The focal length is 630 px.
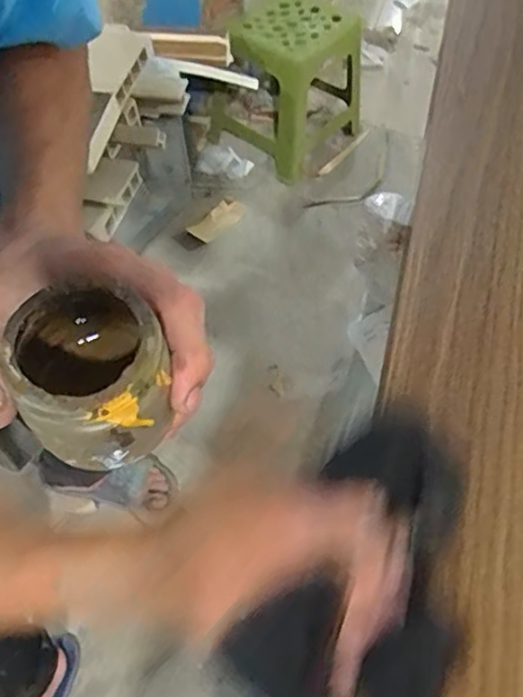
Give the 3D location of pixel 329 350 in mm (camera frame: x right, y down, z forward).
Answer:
(153, 4, 1411)

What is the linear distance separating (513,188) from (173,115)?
3.233 feet

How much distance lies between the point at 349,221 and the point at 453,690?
140.3 cm

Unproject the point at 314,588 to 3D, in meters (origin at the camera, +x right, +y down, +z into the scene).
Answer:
(0.023, 0.103, 0.270)

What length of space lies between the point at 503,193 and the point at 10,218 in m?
0.326

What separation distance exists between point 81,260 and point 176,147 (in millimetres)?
1086

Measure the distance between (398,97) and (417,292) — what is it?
1820mm

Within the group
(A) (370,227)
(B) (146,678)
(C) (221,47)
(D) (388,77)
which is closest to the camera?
(A) (370,227)

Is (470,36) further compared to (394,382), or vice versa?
(470,36)

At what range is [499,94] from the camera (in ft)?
1.663

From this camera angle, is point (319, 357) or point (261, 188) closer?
point (319, 357)

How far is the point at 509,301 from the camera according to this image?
1.263ft

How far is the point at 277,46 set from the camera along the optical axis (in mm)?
1473

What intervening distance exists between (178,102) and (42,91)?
0.991 meters

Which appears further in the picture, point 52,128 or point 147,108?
point 147,108

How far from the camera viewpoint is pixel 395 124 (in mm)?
1972

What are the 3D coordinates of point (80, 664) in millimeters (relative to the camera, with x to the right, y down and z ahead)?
(-289, 504, 1014)

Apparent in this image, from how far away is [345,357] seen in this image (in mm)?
1397

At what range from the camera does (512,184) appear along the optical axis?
1.464 feet

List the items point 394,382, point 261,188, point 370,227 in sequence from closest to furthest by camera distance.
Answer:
point 394,382, point 370,227, point 261,188

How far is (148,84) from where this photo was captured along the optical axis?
1.276 m

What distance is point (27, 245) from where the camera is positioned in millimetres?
284

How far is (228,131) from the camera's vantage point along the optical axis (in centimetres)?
172.3
